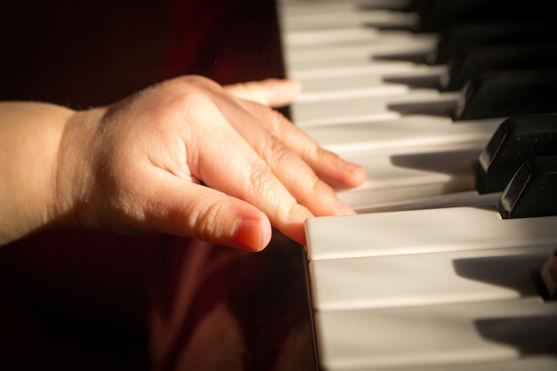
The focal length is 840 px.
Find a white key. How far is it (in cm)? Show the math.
Position in the image: (425, 278)
Edges: (313, 286), (543, 265)
Apparent size = √((543 - 313)² + (286 - 265)²) = 231 px
Physical size ≈ 5.2 cm
Depth = focal length · physical size / apparent size = 840 · 5.2 / 231 = 18.9 cm
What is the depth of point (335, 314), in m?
0.18
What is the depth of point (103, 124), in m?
0.25
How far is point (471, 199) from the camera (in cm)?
21.8
